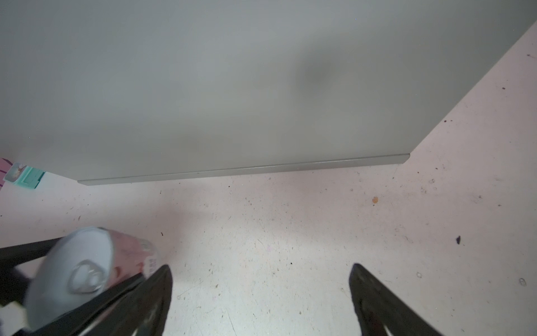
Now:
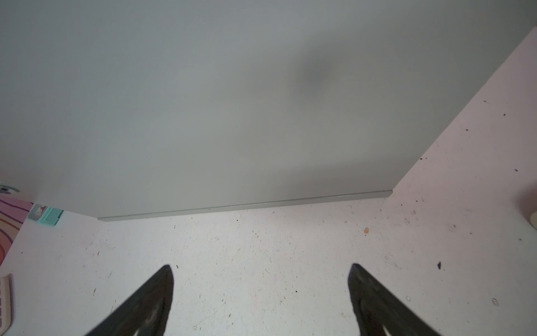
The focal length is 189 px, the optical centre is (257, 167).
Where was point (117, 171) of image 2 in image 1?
[77, 109]
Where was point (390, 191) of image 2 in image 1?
[407, 156]
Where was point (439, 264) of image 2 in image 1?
[458, 238]
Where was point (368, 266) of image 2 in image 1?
[374, 239]
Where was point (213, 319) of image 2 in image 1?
[198, 289]
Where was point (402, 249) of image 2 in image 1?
[416, 221]
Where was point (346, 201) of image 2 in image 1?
[354, 167]
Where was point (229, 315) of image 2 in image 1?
[216, 286]
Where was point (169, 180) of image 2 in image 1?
[144, 127]
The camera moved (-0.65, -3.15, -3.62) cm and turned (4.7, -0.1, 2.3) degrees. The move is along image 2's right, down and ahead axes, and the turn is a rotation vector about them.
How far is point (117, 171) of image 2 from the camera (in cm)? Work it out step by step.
Match in image 1: (77, 109)
Lens distortion: small
With the camera's turn undone = (77, 109) rotated by (-4.7, 0.1, -2.3) degrees = (79, 133)
Parallax in x = 79 − 117 = -38 px
Pixels from centre = 79 − 257 = -178 px
Depth = (focal length × move right − pixels from centre × move ahead) / parallax = (189 × (-0.65) − (-178) × (-3.62)) / (-38) = (-122.85 − 644.36) / (-38) = -767.21 / (-38) = 20.2 cm
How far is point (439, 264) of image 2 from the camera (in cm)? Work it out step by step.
Match in image 1: (458, 238)
Lens distortion: small, but non-square pixels can throw off triangulation
Estimated depth ≈ 22.0 cm
